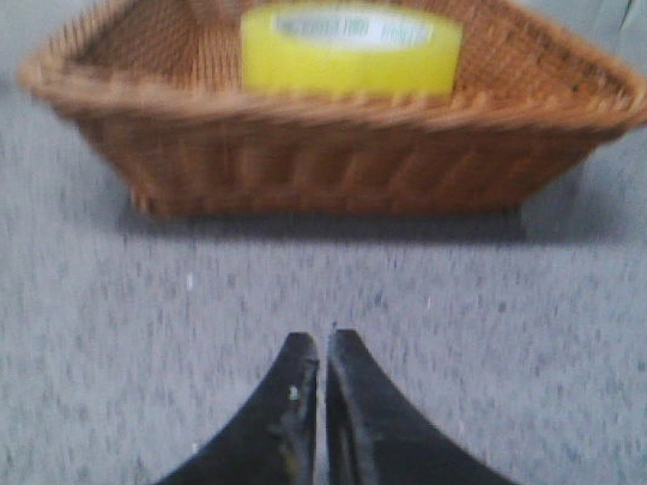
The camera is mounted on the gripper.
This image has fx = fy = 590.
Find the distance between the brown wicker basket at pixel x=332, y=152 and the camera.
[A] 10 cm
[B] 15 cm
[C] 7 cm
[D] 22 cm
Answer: D
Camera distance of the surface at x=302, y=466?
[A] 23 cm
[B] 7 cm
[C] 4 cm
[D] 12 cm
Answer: B
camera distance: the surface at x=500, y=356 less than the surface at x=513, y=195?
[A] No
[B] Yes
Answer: B
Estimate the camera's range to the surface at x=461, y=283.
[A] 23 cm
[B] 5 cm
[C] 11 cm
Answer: A
